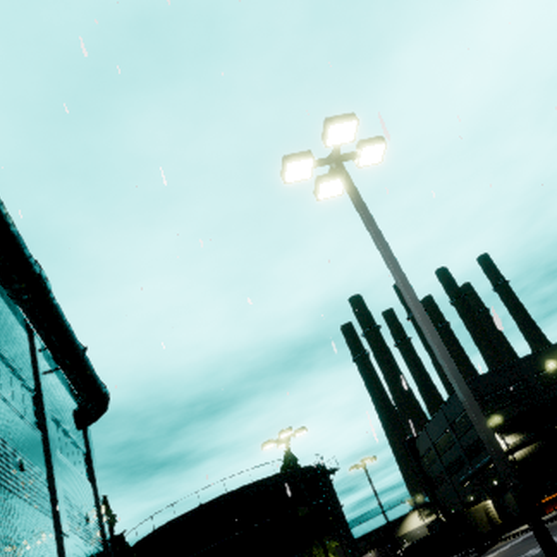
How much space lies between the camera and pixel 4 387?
62.0 feet

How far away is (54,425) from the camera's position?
24355mm

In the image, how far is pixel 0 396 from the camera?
17.8m

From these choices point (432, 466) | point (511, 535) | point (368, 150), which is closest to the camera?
point (368, 150)

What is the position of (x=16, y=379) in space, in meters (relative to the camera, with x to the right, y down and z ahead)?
(-8.49, 3.24, 20.53)

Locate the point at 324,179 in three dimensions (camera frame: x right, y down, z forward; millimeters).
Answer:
(1156, -2321, 12541)

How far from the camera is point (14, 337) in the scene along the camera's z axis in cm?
2118

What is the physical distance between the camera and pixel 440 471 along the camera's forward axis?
73.1 m

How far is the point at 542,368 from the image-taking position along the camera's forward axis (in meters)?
61.7

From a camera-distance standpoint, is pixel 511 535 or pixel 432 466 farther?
pixel 432 466

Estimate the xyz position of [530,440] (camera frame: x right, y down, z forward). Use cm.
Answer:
(2686, 1698, 5585)

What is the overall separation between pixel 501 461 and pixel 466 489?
65.6m

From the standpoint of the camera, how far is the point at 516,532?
49027 mm

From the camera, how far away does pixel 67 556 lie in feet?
64.4

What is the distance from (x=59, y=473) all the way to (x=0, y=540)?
21.8 feet

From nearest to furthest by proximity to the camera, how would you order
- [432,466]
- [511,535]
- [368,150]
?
[368,150], [511,535], [432,466]

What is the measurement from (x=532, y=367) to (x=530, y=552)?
120ft

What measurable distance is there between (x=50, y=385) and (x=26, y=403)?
401 centimetres

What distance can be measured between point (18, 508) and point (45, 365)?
909 cm

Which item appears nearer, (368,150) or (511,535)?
(368,150)

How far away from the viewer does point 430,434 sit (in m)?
72.8

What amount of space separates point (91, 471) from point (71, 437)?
285cm
